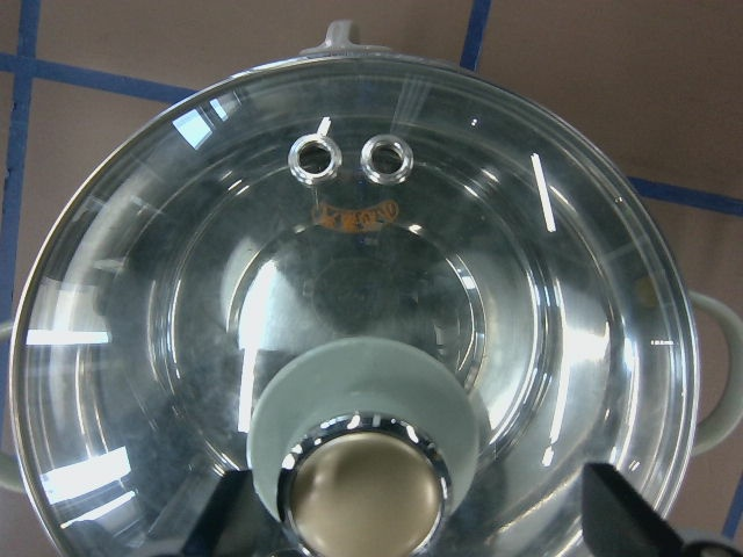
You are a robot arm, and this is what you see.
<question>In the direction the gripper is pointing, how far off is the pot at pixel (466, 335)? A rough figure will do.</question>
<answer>Around 0.09 metres to go.</answer>
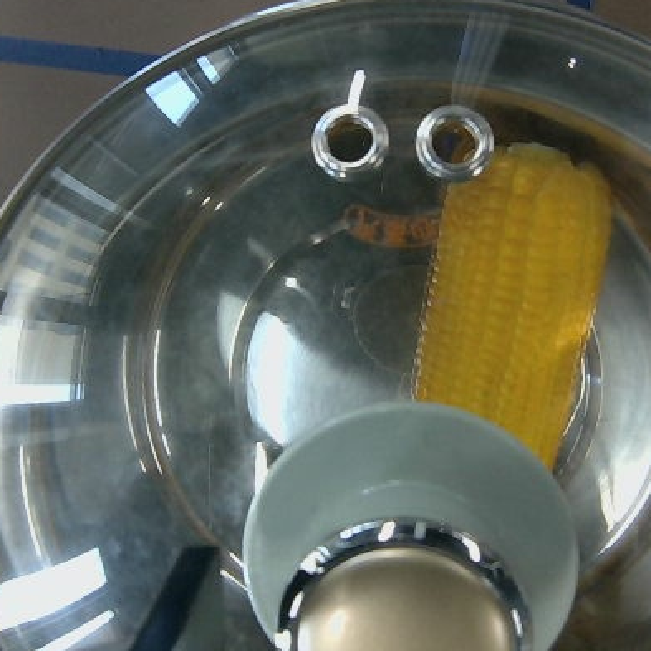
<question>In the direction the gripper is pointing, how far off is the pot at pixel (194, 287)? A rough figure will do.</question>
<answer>Around 0.09 metres to go.</answer>
